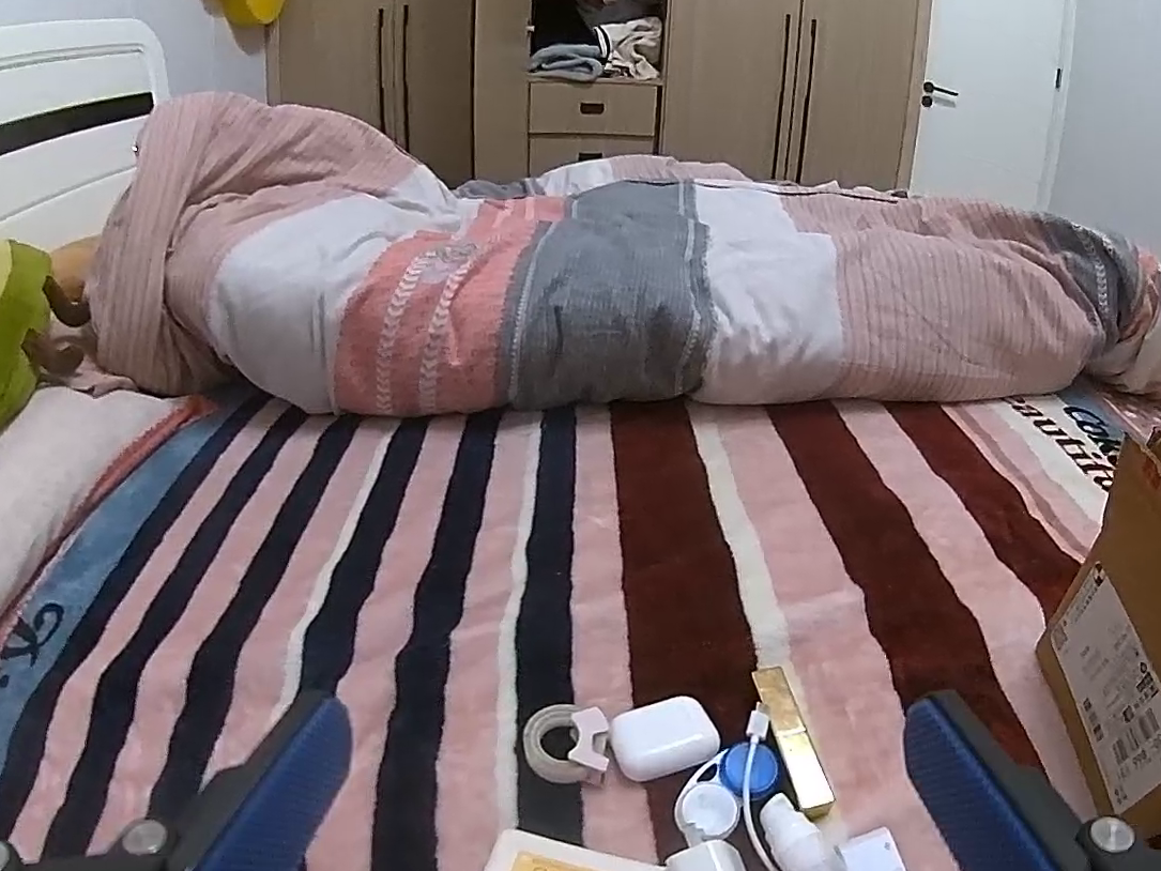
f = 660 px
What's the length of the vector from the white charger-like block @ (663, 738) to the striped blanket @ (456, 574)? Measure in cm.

Approximately 18.9 cm.

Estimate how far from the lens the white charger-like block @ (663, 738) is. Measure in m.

Approximately 0.319 m.

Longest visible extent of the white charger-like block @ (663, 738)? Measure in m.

Approximately 0.054 m.

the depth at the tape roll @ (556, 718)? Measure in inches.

Approximately 12.9 in.

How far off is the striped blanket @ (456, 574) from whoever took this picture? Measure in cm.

Approximately 43.1 cm.

